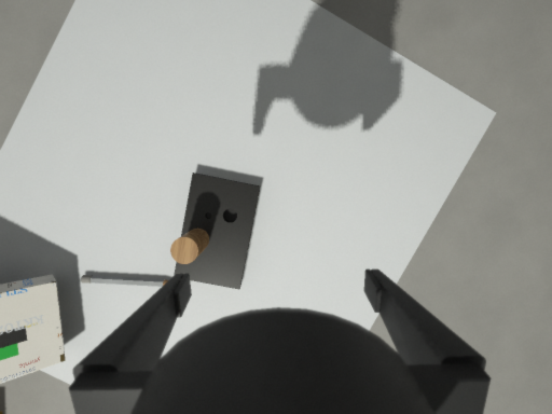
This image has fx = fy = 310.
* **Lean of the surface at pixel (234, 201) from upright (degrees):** 90 deg
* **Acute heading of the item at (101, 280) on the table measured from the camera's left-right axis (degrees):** 4 deg
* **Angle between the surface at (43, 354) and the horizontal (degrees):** 39 deg
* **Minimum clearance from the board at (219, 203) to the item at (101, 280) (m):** 0.007 meters
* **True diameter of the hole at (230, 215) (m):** 0.013 meters
